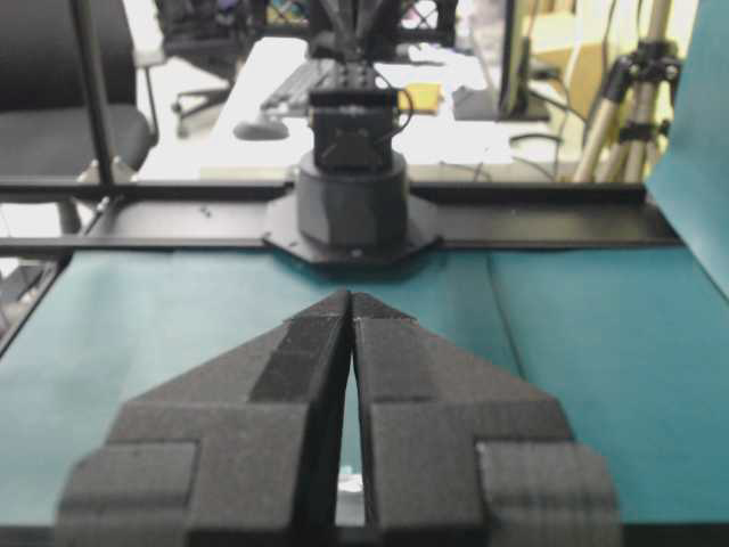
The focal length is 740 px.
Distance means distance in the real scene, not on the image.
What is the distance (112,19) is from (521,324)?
166.9 cm

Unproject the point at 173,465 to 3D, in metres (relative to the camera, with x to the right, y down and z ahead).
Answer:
(-0.020, 0.019, 0.080)

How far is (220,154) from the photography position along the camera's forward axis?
3.853ft

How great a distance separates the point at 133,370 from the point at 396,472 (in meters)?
0.594

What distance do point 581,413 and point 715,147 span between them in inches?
13.67

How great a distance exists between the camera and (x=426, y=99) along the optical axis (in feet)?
4.699

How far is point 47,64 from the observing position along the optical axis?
203.4cm

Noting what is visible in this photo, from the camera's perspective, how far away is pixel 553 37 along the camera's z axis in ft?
7.072

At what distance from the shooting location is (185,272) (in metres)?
0.786

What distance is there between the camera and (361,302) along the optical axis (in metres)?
0.142

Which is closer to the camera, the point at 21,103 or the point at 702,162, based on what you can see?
the point at 702,162

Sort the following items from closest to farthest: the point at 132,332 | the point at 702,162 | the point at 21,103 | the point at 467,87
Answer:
1. the point at 132,332
2. the point at 702,162
3. the point at 467,87
4. the point at 21,103

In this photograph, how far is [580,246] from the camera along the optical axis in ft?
2.757

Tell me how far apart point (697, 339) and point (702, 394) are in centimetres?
8.7

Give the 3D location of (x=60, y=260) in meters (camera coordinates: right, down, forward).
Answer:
(-0.327, -0.026, 0.810)

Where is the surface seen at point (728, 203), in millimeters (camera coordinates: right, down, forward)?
(371, -82, 746)

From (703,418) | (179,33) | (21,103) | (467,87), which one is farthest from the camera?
(179,33)

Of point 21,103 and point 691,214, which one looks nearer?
point 691,214

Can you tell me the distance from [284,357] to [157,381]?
1.782 feet

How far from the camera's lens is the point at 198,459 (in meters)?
0.080

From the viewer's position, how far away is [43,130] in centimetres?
198.9

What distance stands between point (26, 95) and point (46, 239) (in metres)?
1.442
